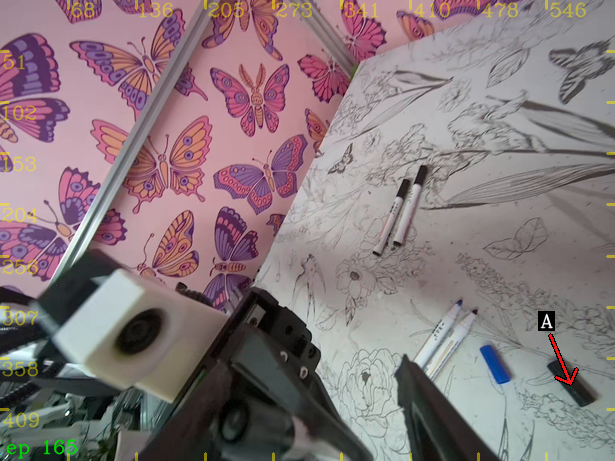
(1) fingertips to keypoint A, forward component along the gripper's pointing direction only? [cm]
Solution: 8.8 centimetres
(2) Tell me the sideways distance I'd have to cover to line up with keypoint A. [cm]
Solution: Right by 23.1 centimetres
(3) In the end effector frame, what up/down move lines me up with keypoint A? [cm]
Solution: Down by 13.5 centimetres
